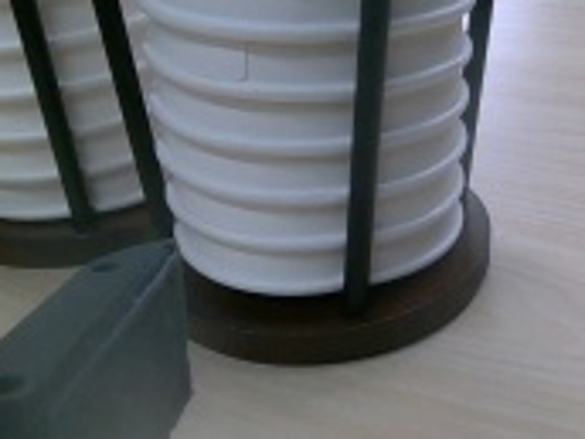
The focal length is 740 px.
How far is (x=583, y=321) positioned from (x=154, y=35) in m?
0.14

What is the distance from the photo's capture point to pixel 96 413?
76 millimetres

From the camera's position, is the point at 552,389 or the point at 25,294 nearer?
the point at 552,389

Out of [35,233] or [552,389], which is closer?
[552,389]

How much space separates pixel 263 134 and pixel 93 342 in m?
0.11

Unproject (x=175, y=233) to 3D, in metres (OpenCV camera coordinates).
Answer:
(-0.033, 0.004, 0.221)

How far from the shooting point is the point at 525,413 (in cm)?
17.4

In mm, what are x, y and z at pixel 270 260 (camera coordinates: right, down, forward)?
(-5, 11, 194)

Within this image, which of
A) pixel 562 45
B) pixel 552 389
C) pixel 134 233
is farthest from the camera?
pixel 562 45

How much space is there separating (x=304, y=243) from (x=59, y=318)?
0.11 meters

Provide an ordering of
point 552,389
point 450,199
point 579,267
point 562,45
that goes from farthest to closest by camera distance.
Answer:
point 562,45 → point 579,267 → point 450,199 → point 552,389

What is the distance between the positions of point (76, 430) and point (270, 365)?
0.13 metres

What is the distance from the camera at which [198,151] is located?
0.627ft

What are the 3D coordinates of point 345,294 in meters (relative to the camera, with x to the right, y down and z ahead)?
(0.014, 0.020, 0.193)

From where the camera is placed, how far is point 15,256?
0.25 m

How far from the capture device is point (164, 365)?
0.10m

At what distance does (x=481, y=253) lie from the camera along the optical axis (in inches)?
8.54

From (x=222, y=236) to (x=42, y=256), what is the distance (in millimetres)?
83

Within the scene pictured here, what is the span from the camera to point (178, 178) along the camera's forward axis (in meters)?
0.20

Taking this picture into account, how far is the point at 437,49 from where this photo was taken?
174 mm

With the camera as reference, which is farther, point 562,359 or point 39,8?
point 39,8

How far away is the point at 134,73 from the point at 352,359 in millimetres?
96

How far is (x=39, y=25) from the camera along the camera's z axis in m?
0.22
